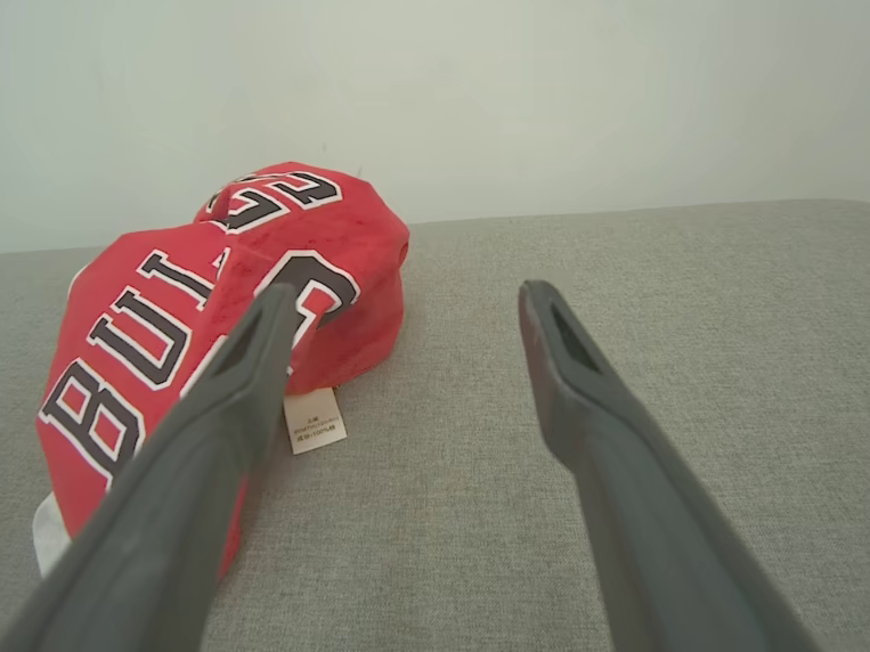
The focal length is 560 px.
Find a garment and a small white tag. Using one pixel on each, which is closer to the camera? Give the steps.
Garment: pixel (297, 226), depth ≈ 23.5 cm
Small white tag: pixel (312, 414), depth ≈ 27.9 cm
Compare the depths: 23.5 < 27.9
Closer: garment
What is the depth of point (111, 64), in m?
0.588
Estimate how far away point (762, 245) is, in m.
0.390
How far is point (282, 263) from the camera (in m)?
0.226
